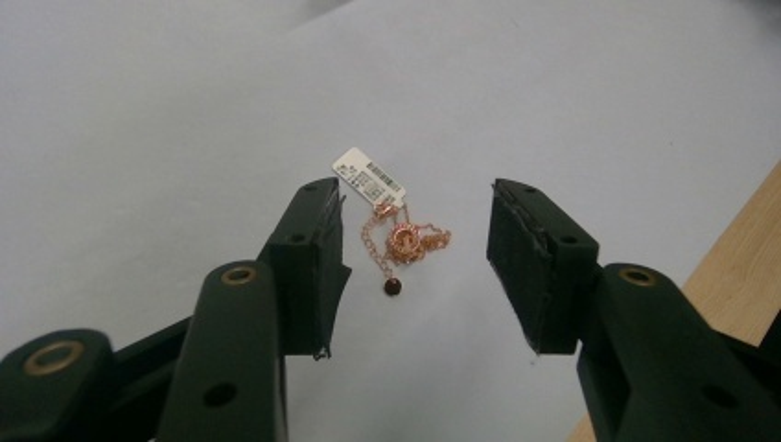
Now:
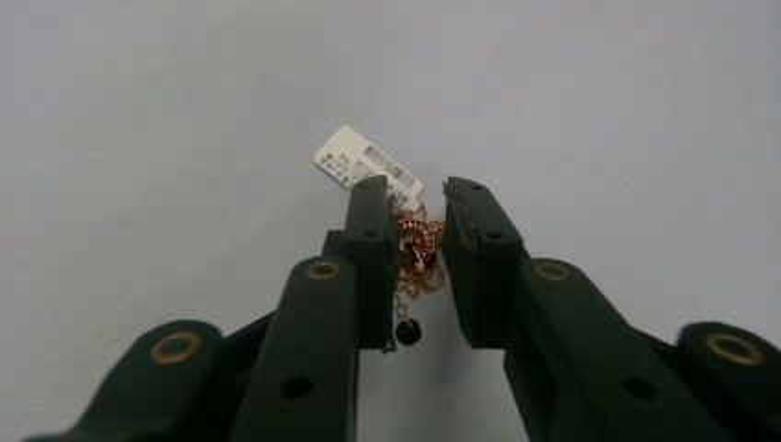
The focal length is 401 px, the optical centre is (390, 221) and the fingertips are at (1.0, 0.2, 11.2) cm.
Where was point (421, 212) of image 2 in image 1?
[405, 209]
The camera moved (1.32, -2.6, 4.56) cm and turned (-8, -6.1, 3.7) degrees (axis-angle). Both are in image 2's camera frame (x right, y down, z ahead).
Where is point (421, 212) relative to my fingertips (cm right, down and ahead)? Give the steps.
Same point in image 1: (405, 209)
Lens distortion: small
Without the rotation = (405, 209) rotated by (8, 6.1, -3.7) degrees = (446, 150)
Parallax in y = 150 - 212 = -62 px
Pixels from centre = 150 - 221 = -71 px
Depth = (focal length * move down - pixels from centre * move ahead) / parallax = (401 * (-2.6) - (-71) * 4.56) / (-62) = (-1042.6 - (-323.76)) / (-62) = -718.84 / (-62) = 11.6 cm
Right of the camera = (x - centre x) * depth / focal length = (421 - 390) * 11.6 / 401 = 0.9 cm
Down from the camera = (y - centre y) * depth / focal length = (212 - 221) * 11.6 / 401 = -0.3 cm
Offset = (right, down, depth) - fingertips = (0.9, -0.3, 11.6) - (1.0, 0.2, 11.2) = (-0.1, -0.5, 0.4) cm
Between the fingers? yes
